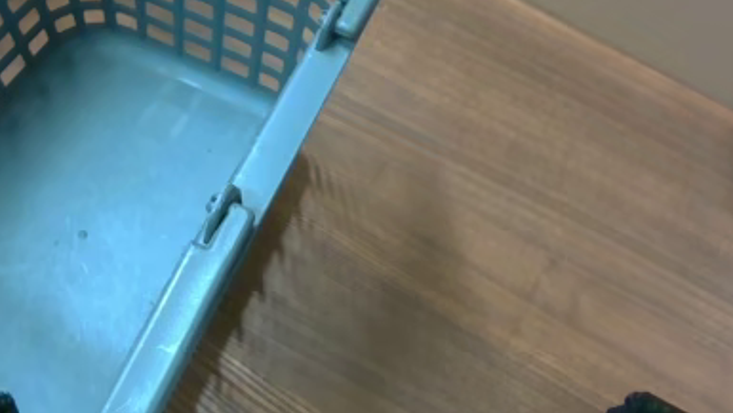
How far off is pixel <242, 269> from whoever took this picture?
Approx. 49.0 cm
Which is closer to the camera if you compare pixel <8, 406> and pixel <339, 356>?
Pixel <8, 406>
Pixel <216, 122> or pixel <39, 299>: which one is farther away from the camera?
Pixel <216, 122>
Where along the depth axis is pixel <648, 373>, counting from the camera?
Approx. 51.8 cm
In this image, is pixel <242, 275> over 30 cm away from the camera? Reply YES or NO.
YES
Between pixel <242, 269> and pixel <8, 406>, what's the distance?
Approx. 40.4 cm
distance pixel <339, 356> and pixel <242, 275>
Approx. 10.0 cm
